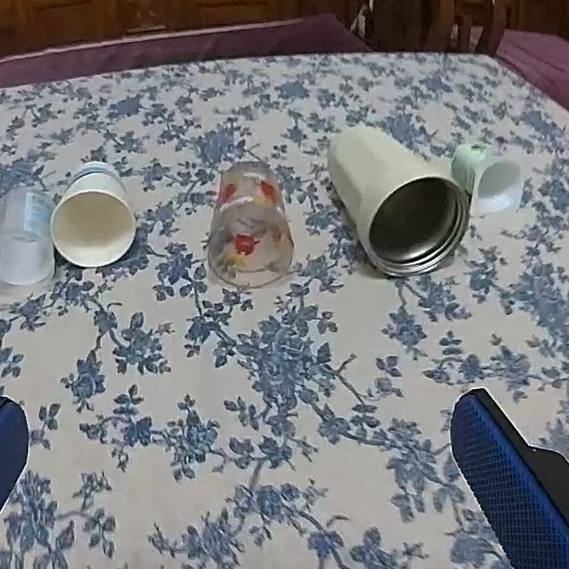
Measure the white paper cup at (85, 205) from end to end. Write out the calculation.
Physical size ≈ 8.1 cm
Endpoints: (73, 174), (108, 264)
Size in the image = √((108 - 73)² + (264 - 174)²) = 97 px
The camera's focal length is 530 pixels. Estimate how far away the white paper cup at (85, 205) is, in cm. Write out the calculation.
Depth = focal length × physical size / size in the image = 530 × 8.1 / 97 = 44.3 cm
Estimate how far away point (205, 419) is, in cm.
32.2
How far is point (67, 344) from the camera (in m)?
0.368
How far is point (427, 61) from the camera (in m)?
0.837
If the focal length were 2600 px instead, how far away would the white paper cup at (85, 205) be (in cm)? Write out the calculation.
Depth = focal length × physical size / size in the image = 2600 × 8.1 / 97 = 217.1 cm
